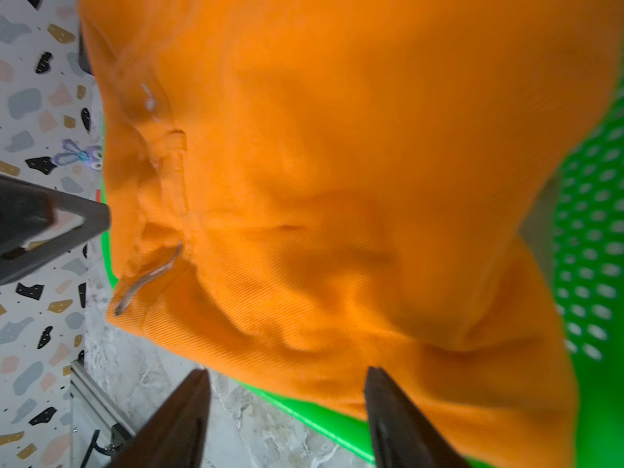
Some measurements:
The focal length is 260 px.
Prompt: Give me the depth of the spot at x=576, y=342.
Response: From the lens, the spot at x=576, y=342 is about 11.0cm away.

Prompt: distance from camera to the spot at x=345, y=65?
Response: The spot at x=345, y=65 is at a depth of 11.1cm.

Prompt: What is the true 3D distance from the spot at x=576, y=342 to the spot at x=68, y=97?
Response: The distance from the spot at x=576, y=342 to the spot at x=68, y=97 is 72.9cm.

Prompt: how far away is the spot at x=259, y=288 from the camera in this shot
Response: The depth of the spot at x=259, y=288 is 13.2cm.

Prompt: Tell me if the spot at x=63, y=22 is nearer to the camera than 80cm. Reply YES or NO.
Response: YES

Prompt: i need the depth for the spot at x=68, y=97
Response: The z-distance from the camera to the spot at x=68, y=97 is 46.3cm.

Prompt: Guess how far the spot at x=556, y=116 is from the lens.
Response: The spot at x=556, y=116 has a depth from the camera of 9.1cm.

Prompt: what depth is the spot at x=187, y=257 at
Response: The camera is separated from the spot at x=187, y=257 by 17.2cm.

